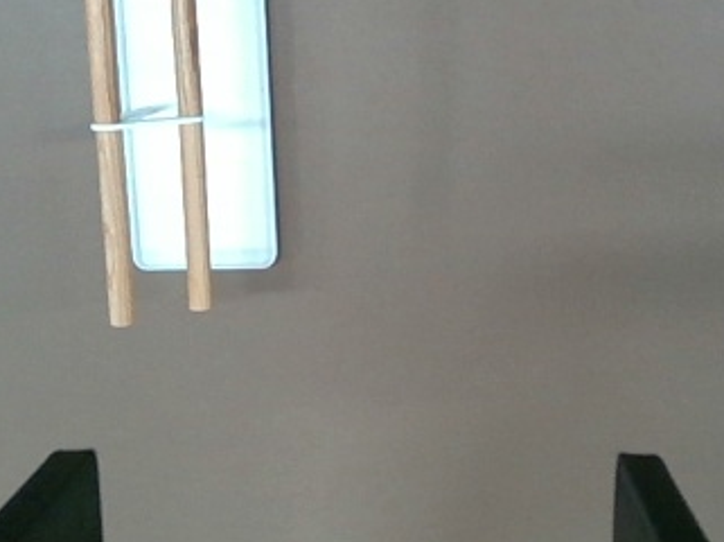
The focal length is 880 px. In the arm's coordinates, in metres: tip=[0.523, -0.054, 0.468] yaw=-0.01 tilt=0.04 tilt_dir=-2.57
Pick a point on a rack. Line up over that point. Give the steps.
Rack: at (145, 123)
Spot straight below the gripper: (419, 190)
Offset right in the image ~ -0.158 m
Offset up in the image ~ 0.056 m
Image right, in the arm's axes = (cos(yaw), sin(yaw)) = (cos(-0.01), sin(-0.01)) = (1.000, -0.010)
Image up, in the arm's axes = (-sin(yaw), cos(yaw)) = (0.010, 1.000)
Move = offset right * image right + offset up * image up = -0.158 * (1.000, -0.010) + 0.056 * (0.010, 1.000) = (-0.157, 0.058) m
Goal = tip + move = (0.523, -0.054) + (-0.157, 0.058) = (0.366, 0.004) m
Distance to move = sqrt((-0.157)**2 + 0.058**2) = 0.167 m
Lined up to begin with (within 0.02 m)? 0.167 >= 0.02, so no
